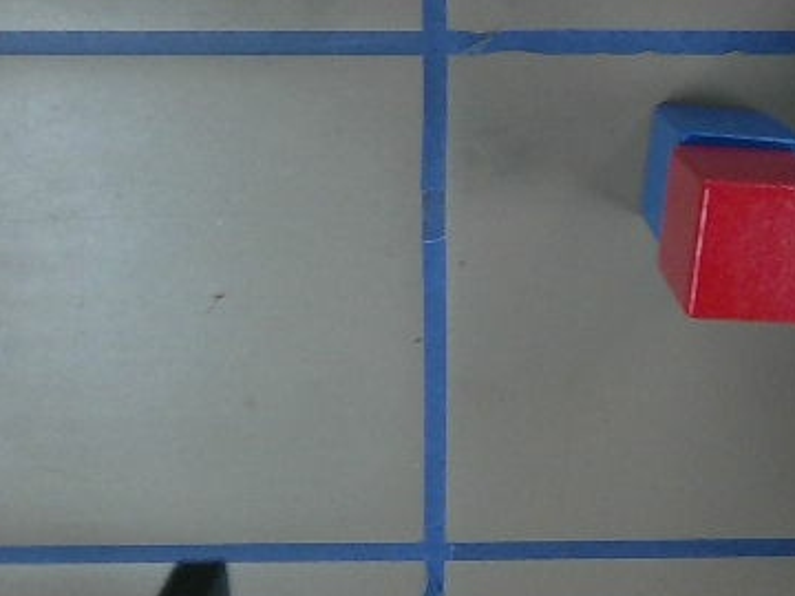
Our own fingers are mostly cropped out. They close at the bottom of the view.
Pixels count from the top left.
Operator: Checking: how far is the blue block at (683, 124) from my camera right now?
A: 396 mm B: 755 mm C: 208 mm
Robot: A
Operator: left or right to line up w/ the blue block at (683, 124)?
A: right B: left
Robot: A
Operator: The red block at (756, 217): does the gripper go up or down in its camera picture to point straight at it?
A: up B: down
Robot: A
Operator: Quick one: lateral offset from the jaws to the red block at (756, 217)?
A: left: 86 mm B: right: 86 mm
Robot: B
Operator: How far ahead of your fingertips is the red block at (756, 217), counting only the way the gripper faces?
A: 187 mm B: 88 mm C: 397 mm D: 41 mm
Robot: A
